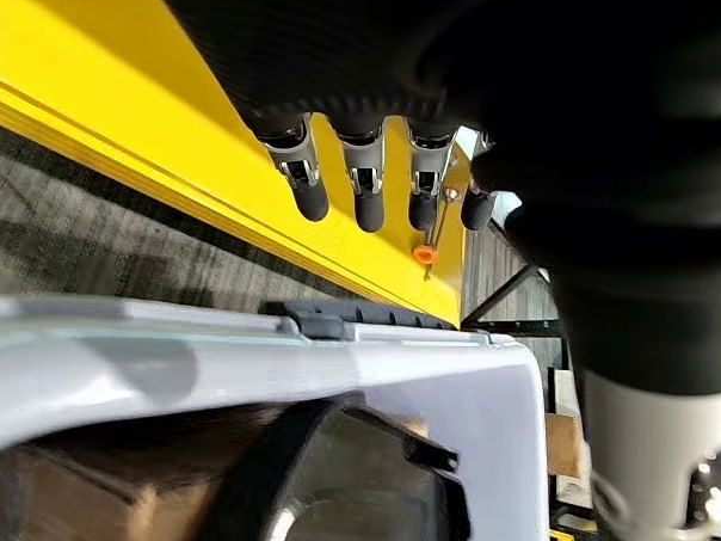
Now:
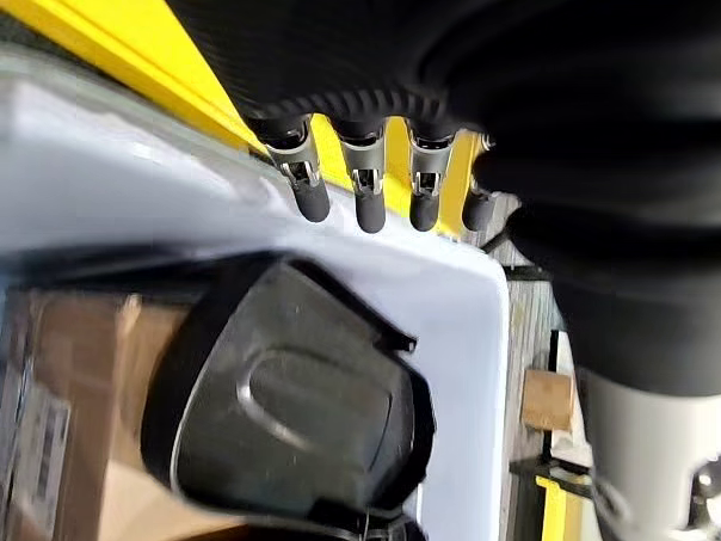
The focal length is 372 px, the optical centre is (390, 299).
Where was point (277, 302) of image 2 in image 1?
[311, 447]
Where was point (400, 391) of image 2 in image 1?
[434, 498]
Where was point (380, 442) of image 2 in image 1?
out of view
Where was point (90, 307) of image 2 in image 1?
[92, 496]
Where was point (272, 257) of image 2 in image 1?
[313, 413]
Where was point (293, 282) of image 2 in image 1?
[329, 424]
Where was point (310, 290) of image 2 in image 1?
[346, 424]
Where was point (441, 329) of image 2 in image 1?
[467, 416]
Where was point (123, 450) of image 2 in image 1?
out of view
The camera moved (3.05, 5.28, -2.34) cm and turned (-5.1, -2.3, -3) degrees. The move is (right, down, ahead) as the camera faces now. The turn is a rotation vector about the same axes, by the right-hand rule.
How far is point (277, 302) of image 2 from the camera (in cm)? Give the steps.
In image 1: (311, 447)
Lens distortion: small
Without the rotation = (311, 447) rotated by (5.1, 2.3, 3) degrees = (322, 405)
Disparity in y = 405 - 302 = 103 px
Pixels from centre = 405 - 299 = 106 px
Depth = (focal length · move down - pixels from centre · move ahead) / disparity = (372 · 5.28 - 106 · (-2.34)) / 103 = (1964.16 - (-248.04)) / 103 = 2212.2 / 103 = 21.5 cm
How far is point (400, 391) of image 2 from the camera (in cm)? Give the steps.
In image 1: (434, 498)
Lens distortion: small
Without the rotation = (434, 498) rotated by (5.1, 2.3, 3) degrees = (438, 460)
Disparity in y = 460 - 391 = 69 px
Pixels from centre = 460 - 299 = 161 px
Depth = (focal length · move down - pixels from centre · move ahead) / disparity = (372 · 5.28 - 161 · (-2.34)) / 69 = (1964.16 - (-376.74)) / 69 = 2340.9 / 69 = 33.9 cm
